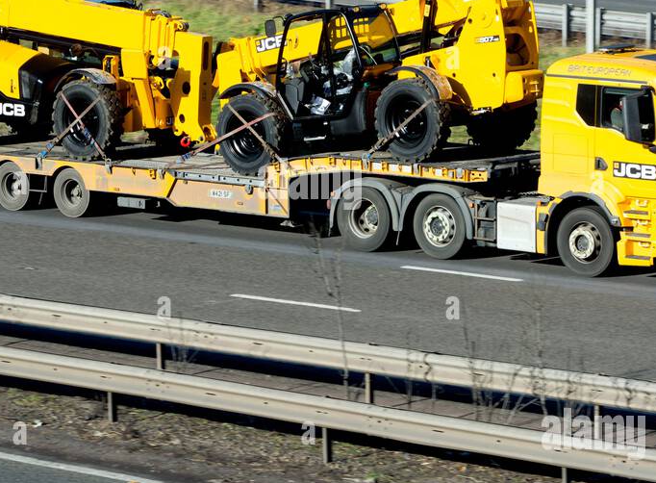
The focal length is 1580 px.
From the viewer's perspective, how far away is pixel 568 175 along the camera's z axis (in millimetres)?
18528

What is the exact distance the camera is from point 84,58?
22520mm

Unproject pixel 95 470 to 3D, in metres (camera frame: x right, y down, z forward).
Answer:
(-1.71, 1.68, 11.64)

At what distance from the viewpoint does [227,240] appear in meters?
20.9

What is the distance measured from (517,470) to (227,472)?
2.12 metres

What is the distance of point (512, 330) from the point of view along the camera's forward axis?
1568 centimetres

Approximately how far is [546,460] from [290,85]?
10.7 m

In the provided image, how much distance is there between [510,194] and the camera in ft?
64.0

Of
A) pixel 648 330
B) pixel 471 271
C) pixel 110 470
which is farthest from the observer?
pixel 471 271

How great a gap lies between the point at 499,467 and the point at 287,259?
8.24 meters

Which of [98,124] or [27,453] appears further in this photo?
[98,124]

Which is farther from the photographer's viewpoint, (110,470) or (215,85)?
(215,85)

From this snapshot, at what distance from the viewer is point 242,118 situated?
20.7 m

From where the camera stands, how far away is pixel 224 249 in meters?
20.2

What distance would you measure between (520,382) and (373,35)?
9.80 meters

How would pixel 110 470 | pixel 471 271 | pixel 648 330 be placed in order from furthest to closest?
1. pixel 471 271
2. pixel 648 330
3. pixel 110 470

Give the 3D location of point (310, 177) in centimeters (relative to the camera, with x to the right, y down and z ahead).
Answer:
(-23, -82, 2024)

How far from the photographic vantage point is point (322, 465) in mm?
11795

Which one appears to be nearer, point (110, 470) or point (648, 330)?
point (110, 470)

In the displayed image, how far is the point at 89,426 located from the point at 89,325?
3.01ft

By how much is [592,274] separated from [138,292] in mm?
5289

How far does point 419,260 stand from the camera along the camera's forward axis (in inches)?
770

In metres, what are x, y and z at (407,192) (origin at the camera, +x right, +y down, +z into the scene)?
(0.99, -0.61, 19.76)
